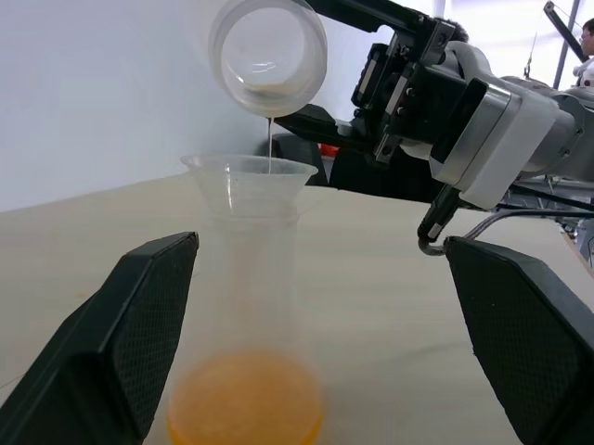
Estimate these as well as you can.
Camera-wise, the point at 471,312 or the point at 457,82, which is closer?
the point at 471,312

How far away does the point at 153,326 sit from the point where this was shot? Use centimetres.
approximately 7.1 centimeters

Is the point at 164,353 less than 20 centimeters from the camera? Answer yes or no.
yes

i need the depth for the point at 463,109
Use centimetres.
approximately 15.2 centimeters

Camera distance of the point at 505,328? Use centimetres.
approximately 7.3 centimeters

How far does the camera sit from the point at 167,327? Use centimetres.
approximately 7.8 centimeters

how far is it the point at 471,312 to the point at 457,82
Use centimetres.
approximately 10.5 centimeters

